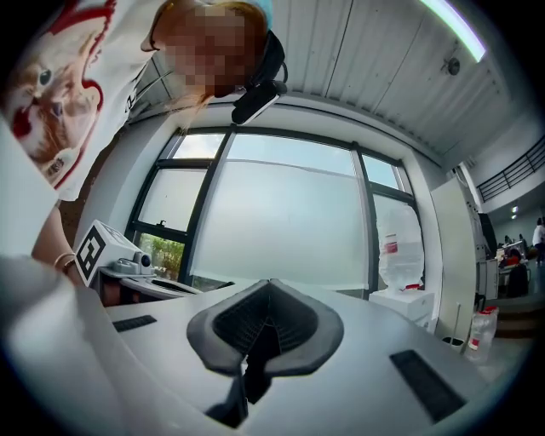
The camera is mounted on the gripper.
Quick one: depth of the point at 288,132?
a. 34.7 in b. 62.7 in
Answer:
b
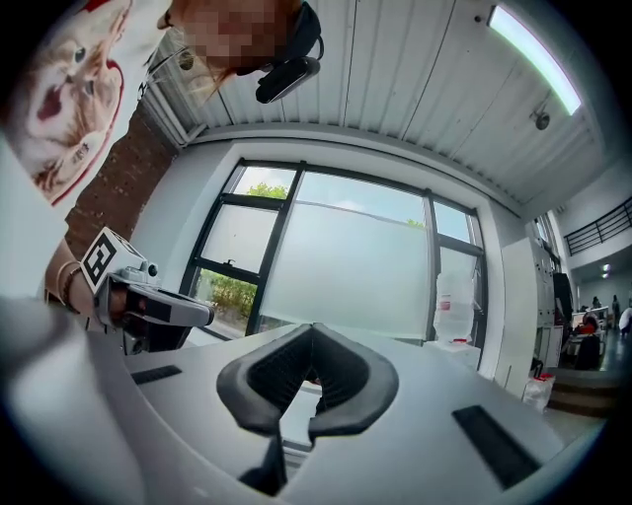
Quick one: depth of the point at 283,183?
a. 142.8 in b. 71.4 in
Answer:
b
